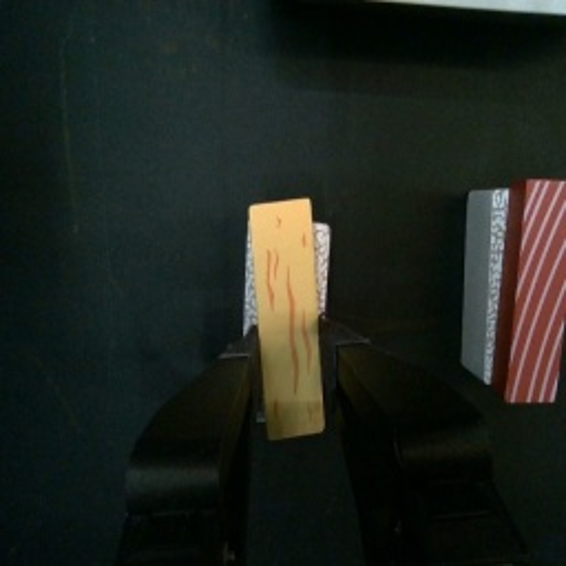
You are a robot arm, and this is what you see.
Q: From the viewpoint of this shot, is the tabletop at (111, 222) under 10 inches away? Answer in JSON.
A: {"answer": true}
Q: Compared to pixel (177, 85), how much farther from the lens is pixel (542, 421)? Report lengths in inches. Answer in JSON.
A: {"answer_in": 1.4}
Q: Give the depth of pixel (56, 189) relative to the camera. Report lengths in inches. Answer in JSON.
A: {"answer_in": 6.0}
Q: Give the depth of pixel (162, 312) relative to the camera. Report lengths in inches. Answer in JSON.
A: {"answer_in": 6.5}
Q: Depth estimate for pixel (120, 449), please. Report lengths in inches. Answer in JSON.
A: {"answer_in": 6.8}
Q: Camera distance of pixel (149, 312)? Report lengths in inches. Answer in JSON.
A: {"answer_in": 6.4}
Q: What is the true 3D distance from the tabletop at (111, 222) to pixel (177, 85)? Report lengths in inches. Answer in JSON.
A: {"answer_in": 2.2}
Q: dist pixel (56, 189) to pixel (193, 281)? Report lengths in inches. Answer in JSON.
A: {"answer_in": 2.7}
